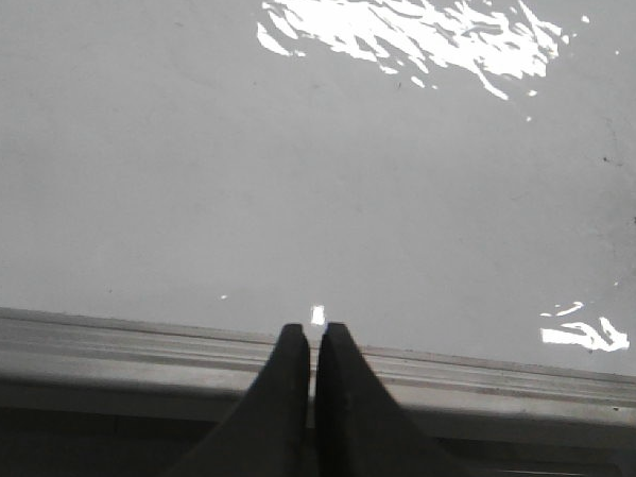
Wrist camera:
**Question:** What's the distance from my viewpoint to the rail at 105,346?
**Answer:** Approximately 15.1 centimeters.

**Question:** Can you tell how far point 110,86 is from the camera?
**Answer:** About 15.9 centimeters from the camera.

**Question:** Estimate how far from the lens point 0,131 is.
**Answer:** Maybe 15.1 centimeters.

